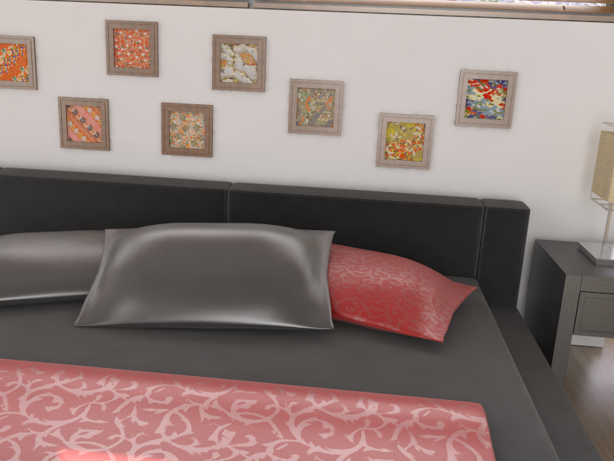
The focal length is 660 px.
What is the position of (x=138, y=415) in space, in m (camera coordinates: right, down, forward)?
(-0.34, 0.38, 1.34)

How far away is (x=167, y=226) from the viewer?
1.99m

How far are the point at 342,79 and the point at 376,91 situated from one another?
5.2 inches

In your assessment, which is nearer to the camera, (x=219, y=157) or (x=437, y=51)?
(x=437, y=51)

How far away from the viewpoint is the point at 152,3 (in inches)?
105

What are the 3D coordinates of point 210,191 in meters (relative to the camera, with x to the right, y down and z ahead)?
(-0.35, -0.14, 2.39)

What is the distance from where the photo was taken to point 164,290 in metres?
1.82

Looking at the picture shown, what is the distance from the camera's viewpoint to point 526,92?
7.82 feet

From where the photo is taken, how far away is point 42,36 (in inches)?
97.8

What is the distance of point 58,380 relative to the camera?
1443 millimetres

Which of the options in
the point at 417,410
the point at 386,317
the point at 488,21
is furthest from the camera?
the point at 488,21

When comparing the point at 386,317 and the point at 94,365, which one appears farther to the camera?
the point at 386,317

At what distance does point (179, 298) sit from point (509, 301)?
4.05ft

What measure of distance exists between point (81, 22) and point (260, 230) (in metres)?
1.17

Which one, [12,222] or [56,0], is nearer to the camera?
[12,222]

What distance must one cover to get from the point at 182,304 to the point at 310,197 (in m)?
0.74

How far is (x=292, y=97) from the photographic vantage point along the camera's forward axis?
96.6 inches

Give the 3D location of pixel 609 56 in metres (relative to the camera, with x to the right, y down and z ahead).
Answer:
(1.06, -0.61, 2.33)

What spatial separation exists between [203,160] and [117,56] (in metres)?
0.50

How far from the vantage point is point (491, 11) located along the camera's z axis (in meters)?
2.61

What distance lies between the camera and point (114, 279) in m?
1.86

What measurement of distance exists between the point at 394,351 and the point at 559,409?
46 cm

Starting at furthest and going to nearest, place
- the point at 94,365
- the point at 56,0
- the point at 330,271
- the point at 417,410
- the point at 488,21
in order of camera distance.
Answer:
the point at 56,0 → the point at 488,21 → the point at 330,271 → the point at 94,365 → the point at 417,410
